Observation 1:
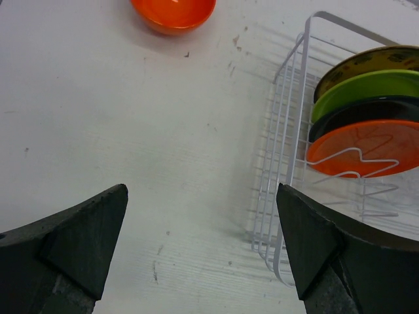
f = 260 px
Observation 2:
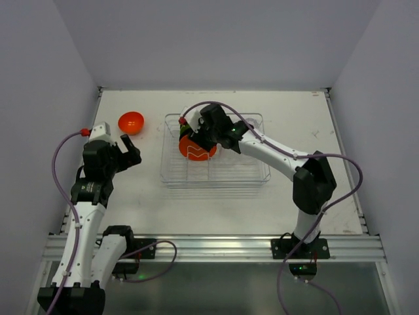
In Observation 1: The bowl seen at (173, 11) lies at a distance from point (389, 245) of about 37.7 centimetres.
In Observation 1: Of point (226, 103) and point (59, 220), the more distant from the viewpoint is point (226, 103).
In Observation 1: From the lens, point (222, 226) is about 34.4 centimetres away.
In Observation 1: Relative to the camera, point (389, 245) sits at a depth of 6.4 centimetres.
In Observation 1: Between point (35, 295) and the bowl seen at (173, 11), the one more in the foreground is point (35, 295).
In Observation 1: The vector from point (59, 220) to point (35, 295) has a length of 2.4 centimetres.
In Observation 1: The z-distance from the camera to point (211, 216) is 34.2 centimetres.
